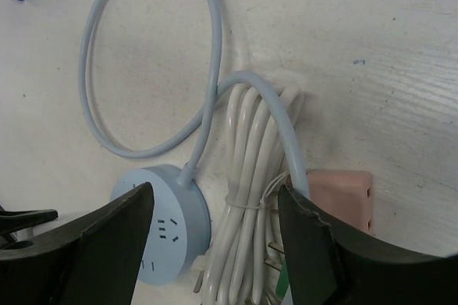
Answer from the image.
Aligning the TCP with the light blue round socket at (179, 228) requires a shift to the left.
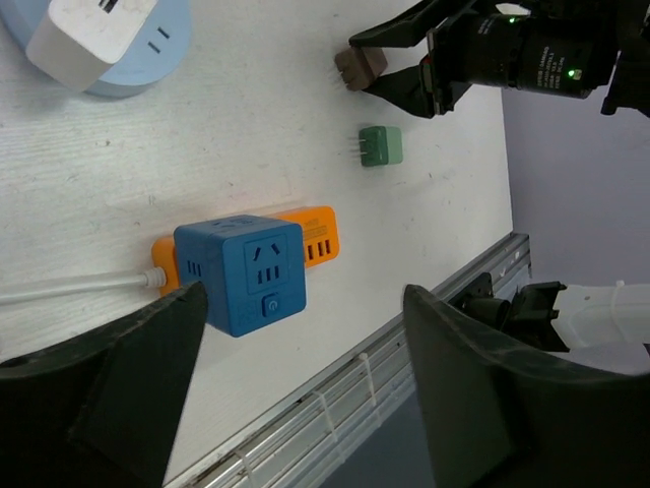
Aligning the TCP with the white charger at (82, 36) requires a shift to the left.
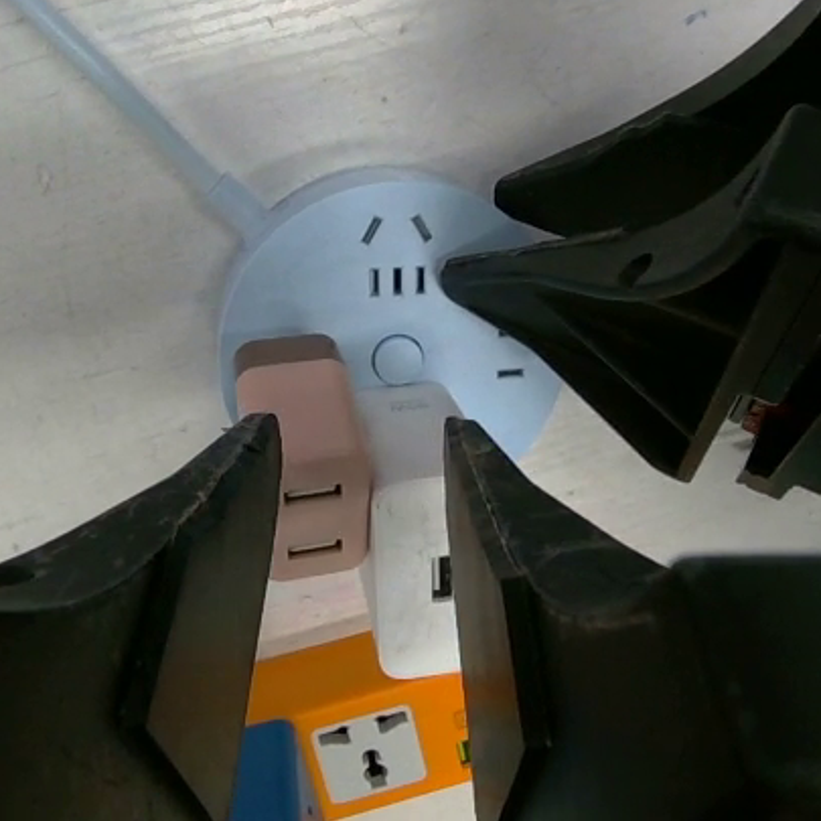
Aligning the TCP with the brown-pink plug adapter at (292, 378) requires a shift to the left.
